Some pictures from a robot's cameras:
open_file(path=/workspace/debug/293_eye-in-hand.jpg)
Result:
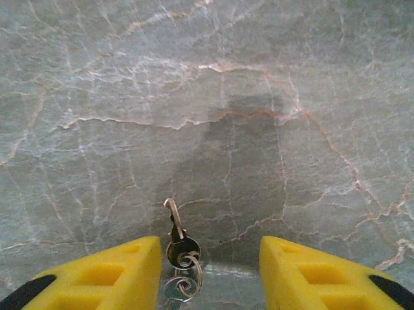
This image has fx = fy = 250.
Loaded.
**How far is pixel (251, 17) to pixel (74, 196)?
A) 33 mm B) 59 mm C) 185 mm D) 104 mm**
D

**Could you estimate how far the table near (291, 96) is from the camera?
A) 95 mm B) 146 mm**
A

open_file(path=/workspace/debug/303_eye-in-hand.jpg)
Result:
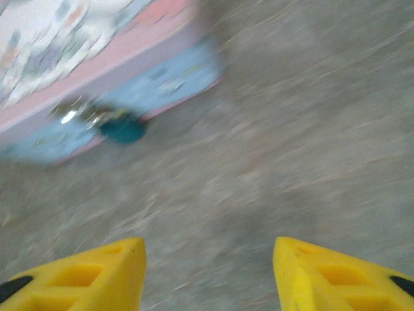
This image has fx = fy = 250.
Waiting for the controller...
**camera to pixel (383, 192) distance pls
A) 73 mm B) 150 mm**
B

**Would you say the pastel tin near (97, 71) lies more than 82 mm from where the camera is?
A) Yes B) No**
A

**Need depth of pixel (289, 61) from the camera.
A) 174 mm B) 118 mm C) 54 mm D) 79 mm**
A

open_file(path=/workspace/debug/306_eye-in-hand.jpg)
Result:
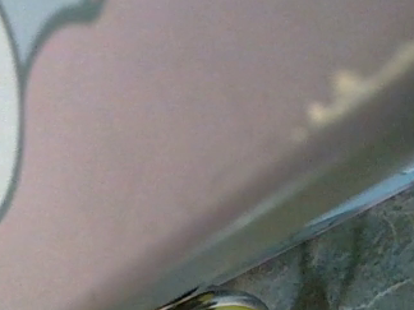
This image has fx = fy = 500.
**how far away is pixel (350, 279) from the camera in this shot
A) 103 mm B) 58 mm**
A

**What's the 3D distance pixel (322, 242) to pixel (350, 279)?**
10 mm

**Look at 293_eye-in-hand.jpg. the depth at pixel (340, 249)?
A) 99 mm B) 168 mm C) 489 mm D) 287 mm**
A

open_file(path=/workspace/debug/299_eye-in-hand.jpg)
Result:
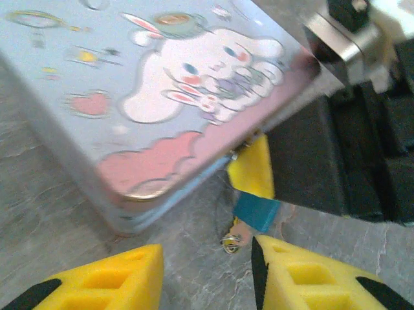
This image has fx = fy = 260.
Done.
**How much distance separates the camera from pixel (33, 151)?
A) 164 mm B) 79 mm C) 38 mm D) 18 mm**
A

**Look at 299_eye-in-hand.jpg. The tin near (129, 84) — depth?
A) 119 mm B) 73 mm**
A

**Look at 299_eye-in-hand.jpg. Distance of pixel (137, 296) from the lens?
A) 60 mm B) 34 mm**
A

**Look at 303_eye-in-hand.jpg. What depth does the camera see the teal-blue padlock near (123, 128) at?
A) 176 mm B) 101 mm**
A

